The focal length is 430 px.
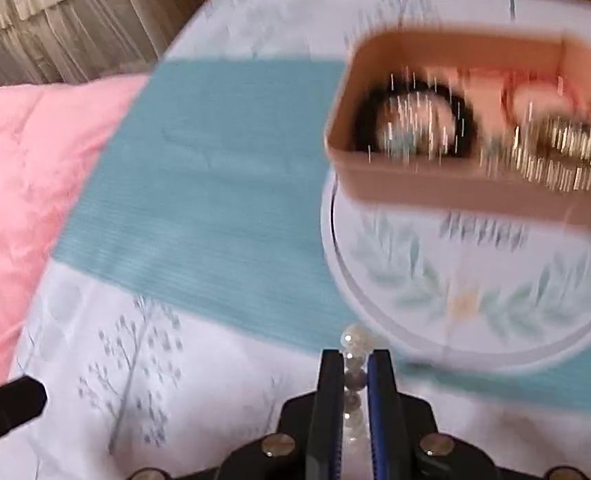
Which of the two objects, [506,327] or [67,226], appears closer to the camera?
[506,327]

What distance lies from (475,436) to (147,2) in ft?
4.397

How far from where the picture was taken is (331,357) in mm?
113

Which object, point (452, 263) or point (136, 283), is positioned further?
point (136, 283)

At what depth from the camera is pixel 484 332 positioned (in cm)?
20.1

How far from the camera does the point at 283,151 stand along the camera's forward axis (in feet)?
0.974

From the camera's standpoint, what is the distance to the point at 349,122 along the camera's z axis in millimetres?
254

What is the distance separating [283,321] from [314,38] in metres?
0.256

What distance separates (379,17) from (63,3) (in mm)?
1367

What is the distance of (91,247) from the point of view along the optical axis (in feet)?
1.028

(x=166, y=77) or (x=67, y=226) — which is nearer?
(x=67, y=226)

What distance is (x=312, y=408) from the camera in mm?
92

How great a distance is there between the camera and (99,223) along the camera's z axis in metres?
0.322

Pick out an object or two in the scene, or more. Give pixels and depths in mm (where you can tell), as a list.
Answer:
- round leaf-printed mat (481, 308): 208 mm
- black bead bracelet (415, 115)
- pink jewelry box (484, 184): 204 mm

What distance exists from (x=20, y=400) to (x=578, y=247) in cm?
28.7

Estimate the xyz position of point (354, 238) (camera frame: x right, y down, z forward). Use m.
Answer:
(0.035, -0.001, 0.249)

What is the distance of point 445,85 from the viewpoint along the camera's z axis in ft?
0.879

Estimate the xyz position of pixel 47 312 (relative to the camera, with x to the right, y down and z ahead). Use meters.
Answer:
(-0.204, 0.056, 0.299)
